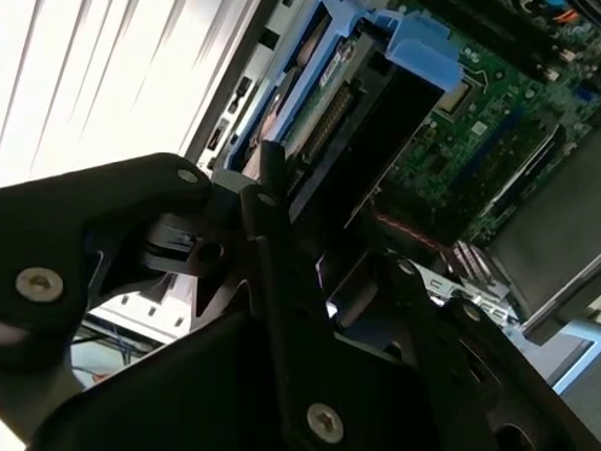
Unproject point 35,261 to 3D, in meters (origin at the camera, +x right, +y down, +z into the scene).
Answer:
(-0.040, 0.006, 0.071)

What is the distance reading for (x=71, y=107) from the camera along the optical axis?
1.634 ft

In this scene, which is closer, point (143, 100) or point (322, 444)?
point (322, 444)

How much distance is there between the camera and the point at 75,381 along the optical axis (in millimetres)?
70

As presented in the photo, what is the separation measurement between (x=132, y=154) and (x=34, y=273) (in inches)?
19.26

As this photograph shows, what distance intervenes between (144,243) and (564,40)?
48.2 centimetres

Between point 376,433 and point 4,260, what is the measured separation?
63mm

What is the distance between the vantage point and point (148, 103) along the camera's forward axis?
1.634 feet

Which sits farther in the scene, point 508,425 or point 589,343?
point 589,343

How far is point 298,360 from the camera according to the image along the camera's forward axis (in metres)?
0.07

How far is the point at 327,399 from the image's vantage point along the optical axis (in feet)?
0.23

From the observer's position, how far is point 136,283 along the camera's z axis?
0.10 m

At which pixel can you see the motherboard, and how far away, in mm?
(493, 85), 478 mm

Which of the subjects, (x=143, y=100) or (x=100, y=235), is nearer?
(x=100, y=235)

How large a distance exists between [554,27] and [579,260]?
21.1 cm

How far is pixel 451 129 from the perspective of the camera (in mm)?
500

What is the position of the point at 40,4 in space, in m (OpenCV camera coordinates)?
(-0.251, -0.214, 0.446)

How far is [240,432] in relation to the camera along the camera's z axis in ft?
0.22

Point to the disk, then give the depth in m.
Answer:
(367, 92), 0.130 m
